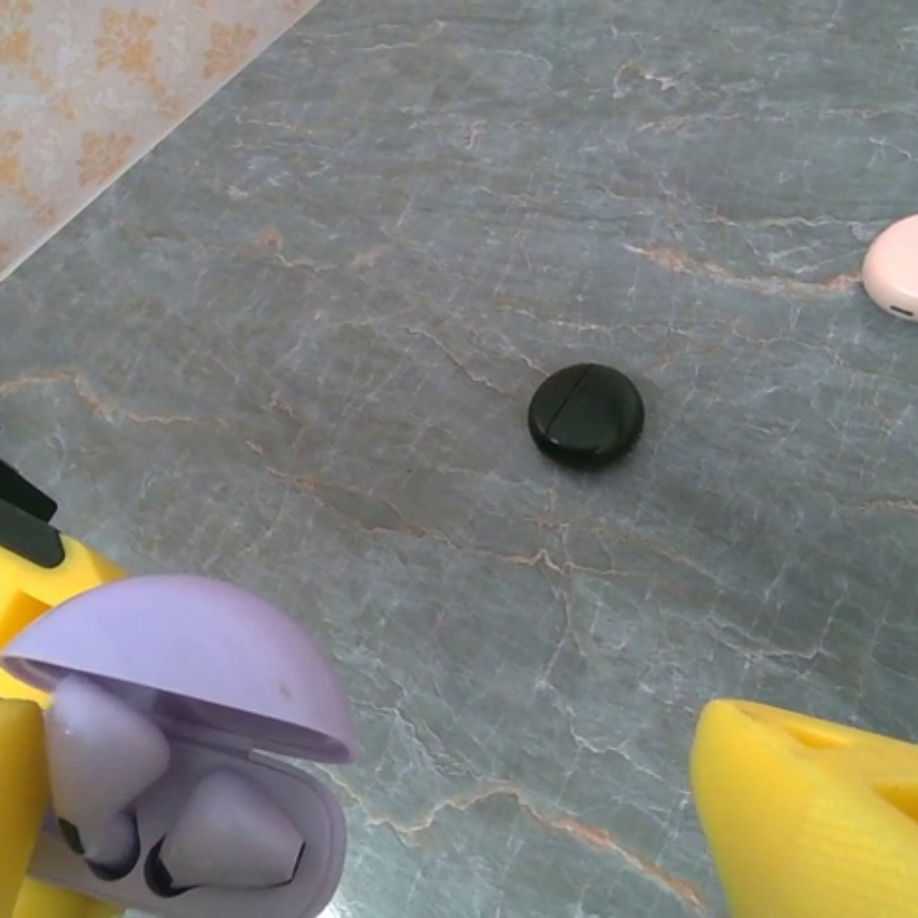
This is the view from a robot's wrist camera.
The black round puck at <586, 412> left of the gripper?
No
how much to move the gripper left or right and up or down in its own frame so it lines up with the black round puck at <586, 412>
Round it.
Move 9 cm to the right and 5 cm down.
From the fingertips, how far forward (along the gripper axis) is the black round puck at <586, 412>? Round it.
23 cm in the pointing direction.
